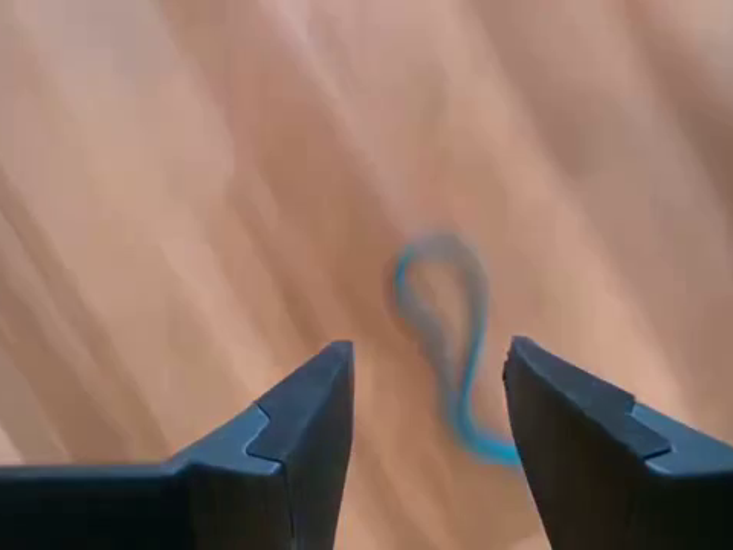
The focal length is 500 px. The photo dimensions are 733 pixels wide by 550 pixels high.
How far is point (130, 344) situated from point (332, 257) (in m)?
0.082

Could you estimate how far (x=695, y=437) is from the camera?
62 mm

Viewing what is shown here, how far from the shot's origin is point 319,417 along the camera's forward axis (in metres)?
0.070

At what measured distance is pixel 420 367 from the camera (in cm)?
18.2

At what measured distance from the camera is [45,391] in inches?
7.53

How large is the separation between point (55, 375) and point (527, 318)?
177mm

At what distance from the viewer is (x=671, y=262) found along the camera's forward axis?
17.4 cm

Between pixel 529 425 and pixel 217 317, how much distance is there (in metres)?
0.129

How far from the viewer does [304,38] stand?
0.581 feet

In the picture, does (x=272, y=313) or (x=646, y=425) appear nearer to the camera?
(x=646, y=425)

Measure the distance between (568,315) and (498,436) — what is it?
0.169 feet

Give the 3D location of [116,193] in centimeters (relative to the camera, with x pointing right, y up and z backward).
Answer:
(-9.1, 3.0, -18.5)

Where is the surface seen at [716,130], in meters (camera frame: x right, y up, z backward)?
(0.125, 0.052, -0.170)

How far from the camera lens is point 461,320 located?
0.590ft

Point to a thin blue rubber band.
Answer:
(445,352)

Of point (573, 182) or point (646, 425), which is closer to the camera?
point (646, 425)

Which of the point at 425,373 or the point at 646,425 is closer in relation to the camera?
the point at 646,425

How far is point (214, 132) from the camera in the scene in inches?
7.14
